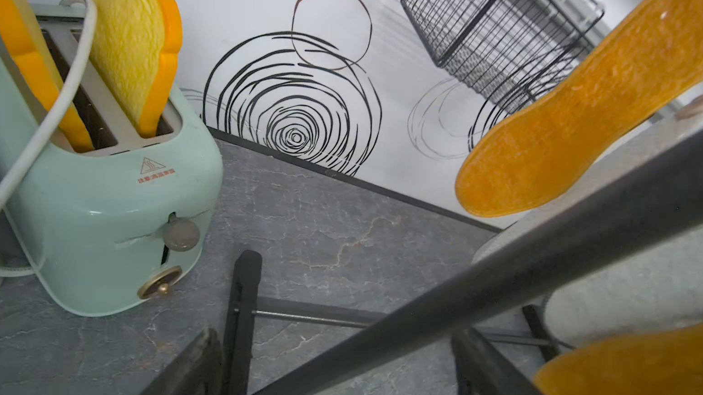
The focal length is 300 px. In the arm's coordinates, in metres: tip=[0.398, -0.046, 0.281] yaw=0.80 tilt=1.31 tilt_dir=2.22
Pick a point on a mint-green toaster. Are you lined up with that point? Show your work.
Mint-green toaster: at (92, 175)
Spot straight below the gripper: below the picture
Offset right in the picture: about -0.120 m
Offset up in the picture: about 0.106 m
Picture right, in the arm's axes = (cos(yaw), sin(yaw)) = (cos(0.80), sin(0.80)) = (0.697, 0.717)
Picture up, in the arm's axes = (-sin(yaw), cos(yaw)) = (-0.717, 0.697)
Move = offset right * picture right + offset up * picture up = -0.120 * (0.697, 0.717) + 0.106 * (-0.717, 0.697) = (-0.160, -0.012) m
New position = tip + move = (0.398, -0.046) + (-0.160, -0.012) = (0.238, -0.058) m
Distance to move = sqrt((-0.160)^2 + (-0.012)^2) = 0.160 m
Lined up (within 0.02 m)? 0.160 >= 0.02, so no
